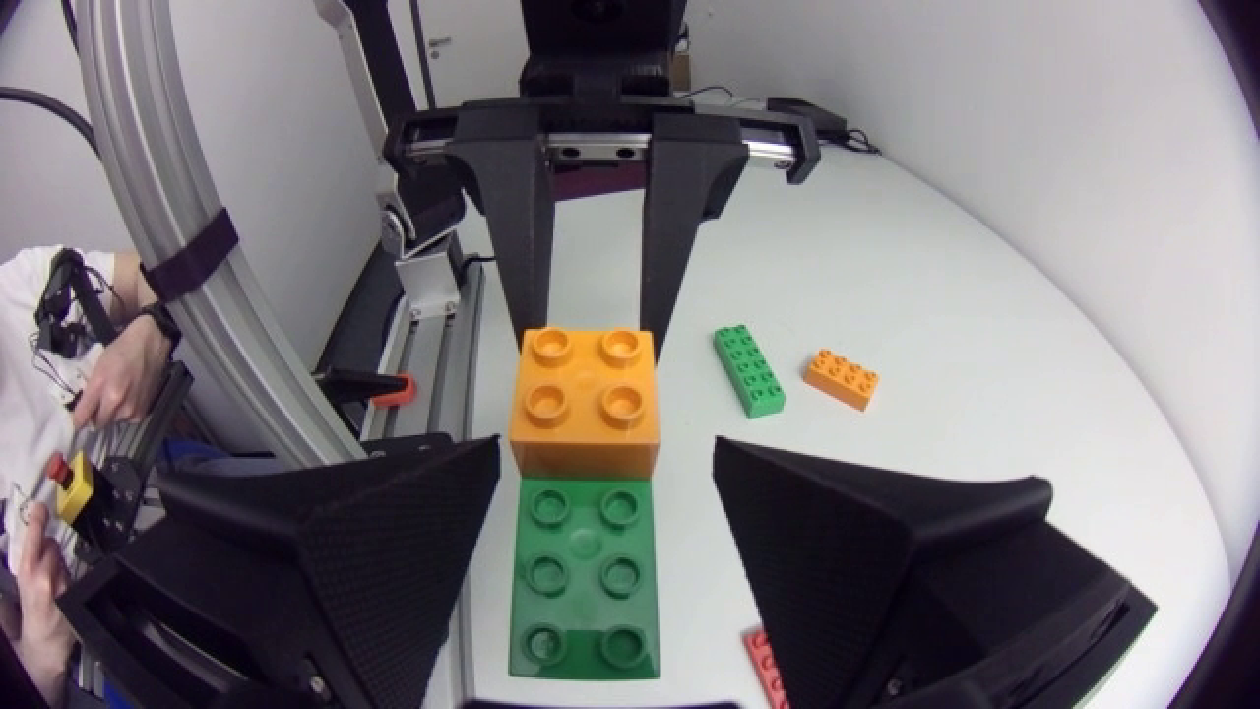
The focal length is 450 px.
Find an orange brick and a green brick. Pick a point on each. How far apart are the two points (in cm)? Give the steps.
Orange brick: at (583, 432), depth ≈ 10.1 cm
Green brick: at (583, 574), depth ≈ 9.8 cm
Difference across the image ≈ 3.6 cm
Depth difference = 10.1 − 9.8 = 0.3 cm
Straight-line distance = √(difference across the image² + depth difference²) = √(3.6² + 0.3²) = 3.6 cm
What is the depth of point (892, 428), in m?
0.33
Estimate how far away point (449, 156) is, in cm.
13.1
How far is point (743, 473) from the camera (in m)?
0.10
